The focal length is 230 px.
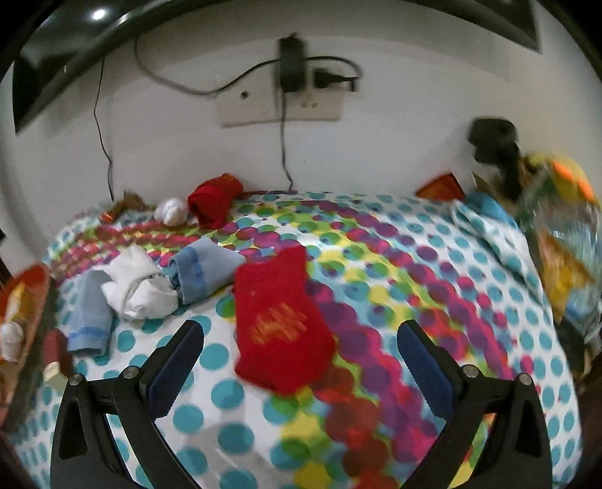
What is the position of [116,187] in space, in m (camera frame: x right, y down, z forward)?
(-0.381, -0.142, 0.356)

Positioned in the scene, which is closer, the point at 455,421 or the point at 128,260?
the point at 455,421

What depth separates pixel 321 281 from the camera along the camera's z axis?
217mm

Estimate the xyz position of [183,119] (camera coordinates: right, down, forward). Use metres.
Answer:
(-0.179, -0.210, 0.278)

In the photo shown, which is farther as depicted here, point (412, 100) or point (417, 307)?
point (412, 100)

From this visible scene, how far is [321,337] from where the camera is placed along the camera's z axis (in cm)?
13.5

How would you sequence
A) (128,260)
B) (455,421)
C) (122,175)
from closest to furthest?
1. (455,421)
2. (128,260)
3. (122,175)

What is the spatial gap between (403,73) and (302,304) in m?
0.319

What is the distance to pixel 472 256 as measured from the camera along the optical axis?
22.9cm

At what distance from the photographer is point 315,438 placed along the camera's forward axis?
114mm

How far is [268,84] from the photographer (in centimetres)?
24.4

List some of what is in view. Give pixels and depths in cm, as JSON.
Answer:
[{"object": "white sock", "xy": [140, 290], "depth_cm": 16.0}, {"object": "plugged charger", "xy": [294, 67], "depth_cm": 19.5}, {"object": "rolled red sock", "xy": [215, 199], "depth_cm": 27.2}, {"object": "dotted cloth", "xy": [414, 301], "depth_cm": 19.2}]

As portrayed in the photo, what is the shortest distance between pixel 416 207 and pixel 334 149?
0.150m

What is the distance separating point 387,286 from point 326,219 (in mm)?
126

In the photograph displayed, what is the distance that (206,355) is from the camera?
0.161m

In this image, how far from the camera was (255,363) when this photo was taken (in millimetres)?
120

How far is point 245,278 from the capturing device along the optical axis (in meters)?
0.177

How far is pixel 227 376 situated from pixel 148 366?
0.093 meters
